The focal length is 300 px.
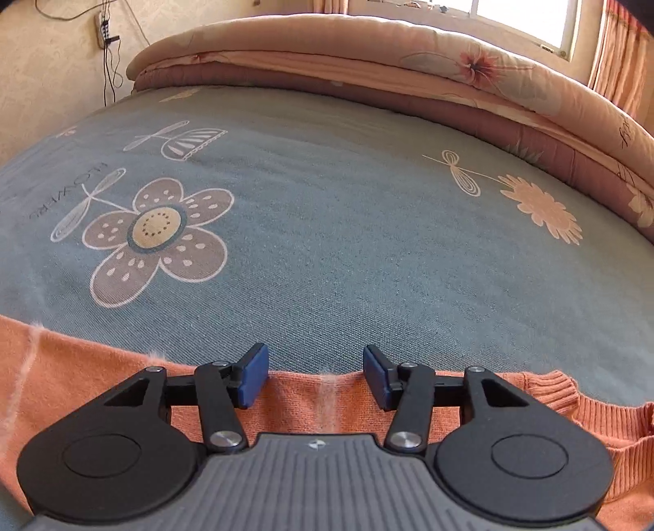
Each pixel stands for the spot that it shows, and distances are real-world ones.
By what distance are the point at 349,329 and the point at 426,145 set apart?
1.178 feet

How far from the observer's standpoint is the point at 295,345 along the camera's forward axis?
0.182m

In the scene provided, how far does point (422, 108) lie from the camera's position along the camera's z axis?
19.38 inches

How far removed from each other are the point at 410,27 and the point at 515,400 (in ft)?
2.071

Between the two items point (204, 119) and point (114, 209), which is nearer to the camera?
point (114, 209)

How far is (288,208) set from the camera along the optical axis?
0.899 ft

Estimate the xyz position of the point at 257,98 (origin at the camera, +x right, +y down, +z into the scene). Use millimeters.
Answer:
(-123, -377, 540)

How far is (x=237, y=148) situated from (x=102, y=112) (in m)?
0.626

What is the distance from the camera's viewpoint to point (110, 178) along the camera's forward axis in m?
0.314

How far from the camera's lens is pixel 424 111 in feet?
1.627

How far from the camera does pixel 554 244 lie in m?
0.276

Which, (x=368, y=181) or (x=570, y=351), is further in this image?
(x=368, y=181)

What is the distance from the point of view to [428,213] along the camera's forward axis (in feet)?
0.933

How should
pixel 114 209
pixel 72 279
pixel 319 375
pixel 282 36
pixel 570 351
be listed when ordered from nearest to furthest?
pixel 319 375
pixel 570 351
pixel 72 279
pixel 114 209
pixel 282 36

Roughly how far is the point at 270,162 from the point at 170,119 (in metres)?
0.299

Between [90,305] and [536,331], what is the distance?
1.158 ft

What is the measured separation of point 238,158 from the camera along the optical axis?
34.0 centimetres

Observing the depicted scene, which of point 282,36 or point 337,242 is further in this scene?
point 282,36

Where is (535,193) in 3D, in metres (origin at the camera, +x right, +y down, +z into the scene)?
(0.327, -0.131, 0.356)

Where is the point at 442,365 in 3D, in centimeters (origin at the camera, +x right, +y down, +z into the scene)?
(7.9, 5.3, 17.5)

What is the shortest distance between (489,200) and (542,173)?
25.2 centimetres

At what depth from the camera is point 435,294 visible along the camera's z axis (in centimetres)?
21.5

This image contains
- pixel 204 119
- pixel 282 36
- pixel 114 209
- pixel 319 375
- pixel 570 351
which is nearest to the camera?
pixel 319 375
